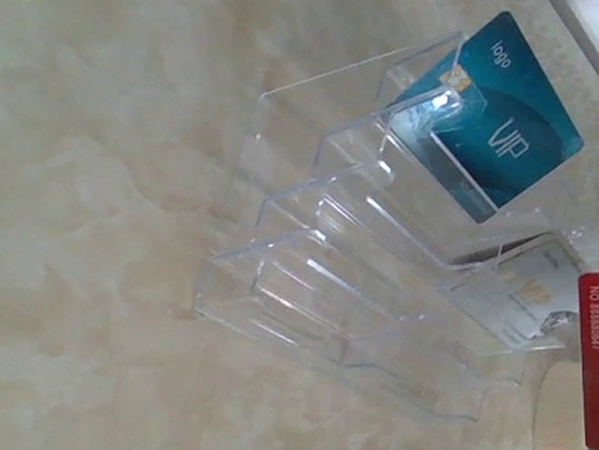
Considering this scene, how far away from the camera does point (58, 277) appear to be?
0.642ft

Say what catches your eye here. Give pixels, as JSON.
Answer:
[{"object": "clear rack", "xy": [334, 267]}]

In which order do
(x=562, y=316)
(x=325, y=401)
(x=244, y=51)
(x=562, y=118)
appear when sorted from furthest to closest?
(x=562, y=316) > (x=325, y=401) > (x=244, y=51) > (x=562, y=118)

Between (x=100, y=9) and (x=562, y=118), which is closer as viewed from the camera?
(x=100, y=9)

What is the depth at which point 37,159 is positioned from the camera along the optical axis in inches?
7.65

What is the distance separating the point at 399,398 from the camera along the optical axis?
0.341 m

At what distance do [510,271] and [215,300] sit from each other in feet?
0.464

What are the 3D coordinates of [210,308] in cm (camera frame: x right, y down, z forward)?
(-3.6, 3.4, 24.3)

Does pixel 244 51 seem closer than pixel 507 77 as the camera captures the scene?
No

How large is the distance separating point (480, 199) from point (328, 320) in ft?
0.305

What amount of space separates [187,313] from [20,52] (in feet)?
0.356

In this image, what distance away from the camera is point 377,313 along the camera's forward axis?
13.01 inches

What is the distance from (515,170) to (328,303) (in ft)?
0.350

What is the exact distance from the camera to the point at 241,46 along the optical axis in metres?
0.268

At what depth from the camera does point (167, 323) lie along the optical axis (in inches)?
8.93

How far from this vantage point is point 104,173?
0.213 meters

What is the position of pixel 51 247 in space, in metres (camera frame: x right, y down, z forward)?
(-0.082, 0.007, 0.195)

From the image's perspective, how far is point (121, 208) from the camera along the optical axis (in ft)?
0.709
